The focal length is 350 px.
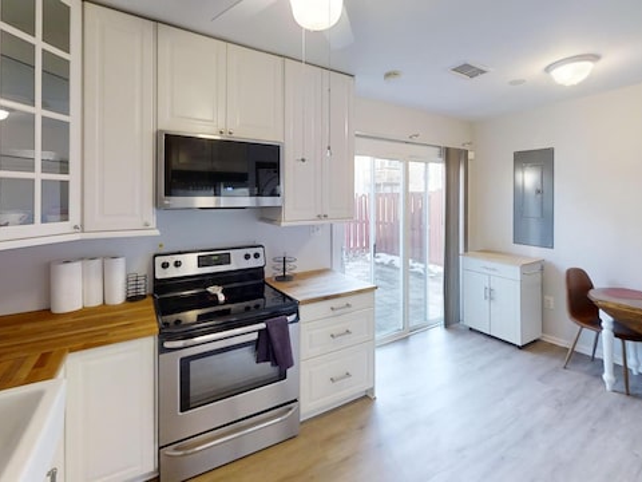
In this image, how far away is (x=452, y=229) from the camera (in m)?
4.12

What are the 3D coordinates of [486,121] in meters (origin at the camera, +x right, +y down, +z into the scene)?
(1.99, -1.44, 4.20)

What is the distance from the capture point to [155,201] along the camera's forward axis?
2.04 meters

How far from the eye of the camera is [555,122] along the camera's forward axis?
140 inches

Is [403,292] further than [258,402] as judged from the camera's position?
Yes

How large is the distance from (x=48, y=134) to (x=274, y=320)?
148 cm

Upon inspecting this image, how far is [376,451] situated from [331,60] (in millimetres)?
2634

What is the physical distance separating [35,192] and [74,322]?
2.29ft

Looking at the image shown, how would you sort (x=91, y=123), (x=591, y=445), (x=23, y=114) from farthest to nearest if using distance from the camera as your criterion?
1. (x=591, y=445)
2. (x=91, y=123)
3. (x=23, y=114)

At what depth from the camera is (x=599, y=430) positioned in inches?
91.5

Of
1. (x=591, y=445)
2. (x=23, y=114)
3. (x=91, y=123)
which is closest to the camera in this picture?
(x=23, y=114)

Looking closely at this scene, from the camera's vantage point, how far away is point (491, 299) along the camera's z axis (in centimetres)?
379

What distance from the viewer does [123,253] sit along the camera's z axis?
2252 millimetres

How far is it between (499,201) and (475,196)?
1.08ft

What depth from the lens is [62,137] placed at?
171 centimetres

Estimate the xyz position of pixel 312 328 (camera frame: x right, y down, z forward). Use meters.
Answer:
(-0.06, 0.59, 2.32)

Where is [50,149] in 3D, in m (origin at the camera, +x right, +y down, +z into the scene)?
(-1.29, -0.44, 1.65)

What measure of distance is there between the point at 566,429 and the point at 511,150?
2851 millimetres

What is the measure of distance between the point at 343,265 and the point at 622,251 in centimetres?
254

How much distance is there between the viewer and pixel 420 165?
4.05 m

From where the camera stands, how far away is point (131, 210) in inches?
78.1

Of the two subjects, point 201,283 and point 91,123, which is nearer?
point 91,123

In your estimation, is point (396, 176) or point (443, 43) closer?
point (443, 43)
